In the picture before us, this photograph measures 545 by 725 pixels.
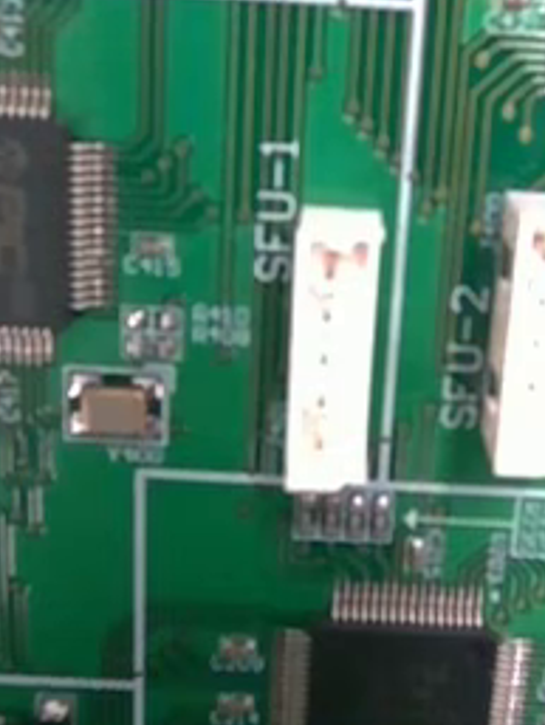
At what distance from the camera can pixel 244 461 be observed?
0.056 meters

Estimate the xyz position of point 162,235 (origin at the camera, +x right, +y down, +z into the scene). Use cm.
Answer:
(-0.5, -0.6, 5.2)

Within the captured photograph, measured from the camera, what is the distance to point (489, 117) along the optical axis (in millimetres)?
50

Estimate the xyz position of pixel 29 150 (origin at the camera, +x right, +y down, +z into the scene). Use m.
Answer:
(-0.011, -0.010, 0.051)

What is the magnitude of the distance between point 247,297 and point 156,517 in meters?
0.013

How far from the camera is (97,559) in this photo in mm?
58

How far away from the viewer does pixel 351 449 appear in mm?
51

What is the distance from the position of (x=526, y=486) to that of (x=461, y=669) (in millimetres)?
11

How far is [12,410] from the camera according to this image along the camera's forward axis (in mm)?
56

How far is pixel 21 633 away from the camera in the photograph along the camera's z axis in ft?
0.196

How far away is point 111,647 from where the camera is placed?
60 millimetres

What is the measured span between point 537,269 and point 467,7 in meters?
0.012

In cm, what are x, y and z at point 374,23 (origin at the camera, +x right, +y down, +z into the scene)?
(0.5, -1.5, 4.9)

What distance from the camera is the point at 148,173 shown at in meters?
0.052

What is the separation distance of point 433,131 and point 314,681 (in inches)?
1.15

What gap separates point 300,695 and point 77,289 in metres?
0.025

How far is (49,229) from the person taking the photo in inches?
2.05
